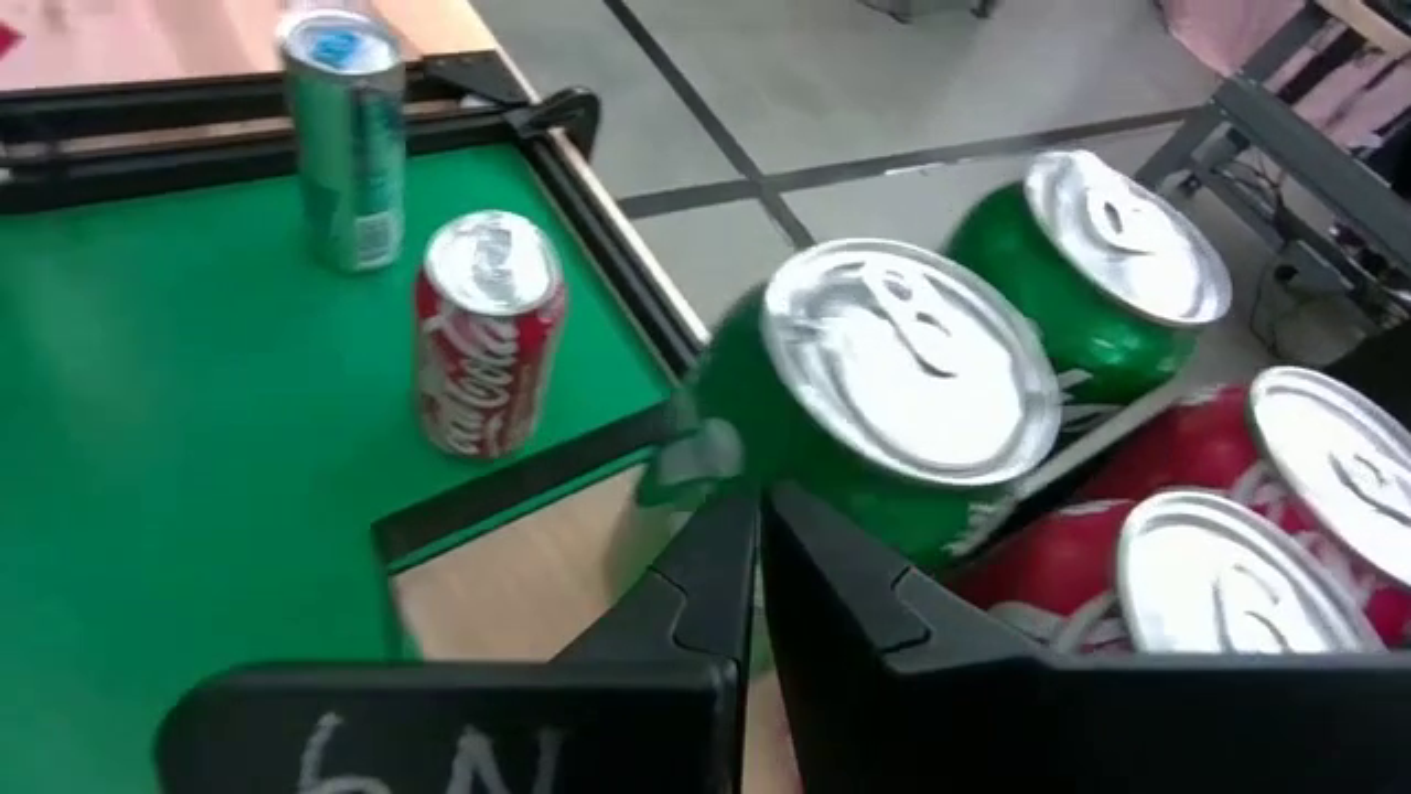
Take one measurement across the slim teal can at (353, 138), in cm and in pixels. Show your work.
True span ≈ 4.9 cm
Edges: (299, 147), (403, 130)
Apparent span = √((403 - 299)² + (147 - 130)²) = 105 px
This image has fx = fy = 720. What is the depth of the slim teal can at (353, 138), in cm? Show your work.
Distance from the camera = focal length · true span / apparent span = 720 · 4.9 / 105 = 33.6 cm
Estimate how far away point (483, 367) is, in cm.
29.9
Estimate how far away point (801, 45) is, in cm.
243.4
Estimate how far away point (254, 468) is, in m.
0.338
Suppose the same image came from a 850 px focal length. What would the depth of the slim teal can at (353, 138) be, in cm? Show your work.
Distance from the camera = focal length · true span / apparent span = 850 · 4.9 / 105 = 39.7 cm
